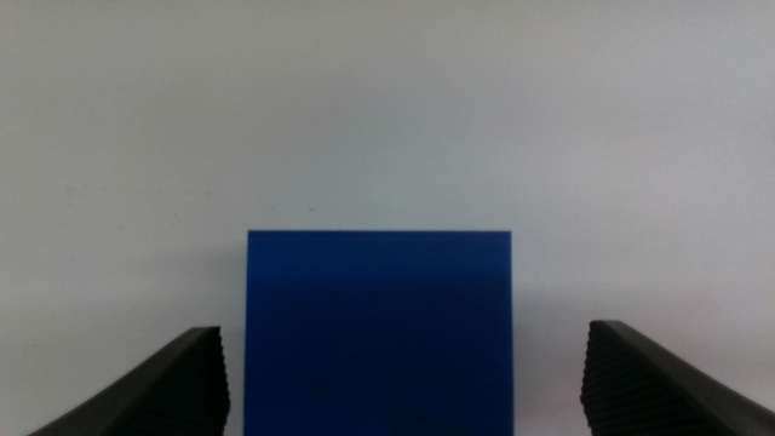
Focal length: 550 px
Report the depth value at the blue cube at x=378, y=327.
(A) 0.399 meters (B) 0.200 meters (C) 0.100 meters (D) 0.798 meters
C
Estimate the sideways and vertical offset of the blue cube at x=378, y=327 from the gripper's line of sight.
Left 0.007 meters; up 0.018 meters.
